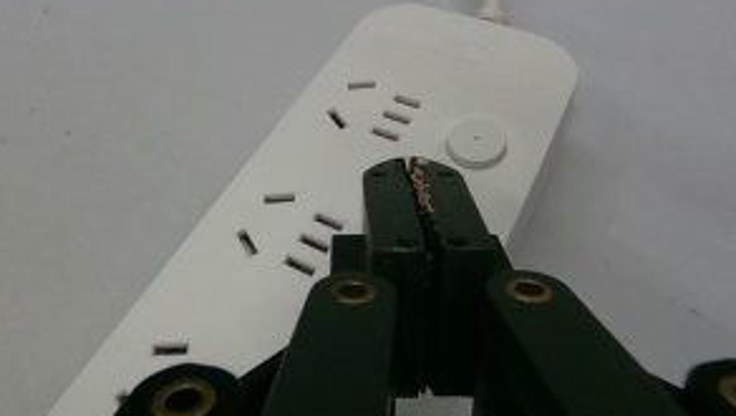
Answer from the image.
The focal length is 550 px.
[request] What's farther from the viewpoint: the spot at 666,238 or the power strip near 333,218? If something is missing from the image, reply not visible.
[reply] The spot at 666,238 is the farther one.
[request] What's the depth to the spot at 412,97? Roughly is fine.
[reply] Approximately 0.15 metres.
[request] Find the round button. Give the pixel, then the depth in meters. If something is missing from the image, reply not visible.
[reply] 475,144, 0.14 metres
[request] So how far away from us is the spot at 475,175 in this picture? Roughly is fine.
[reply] Maybe 0.13 metres.
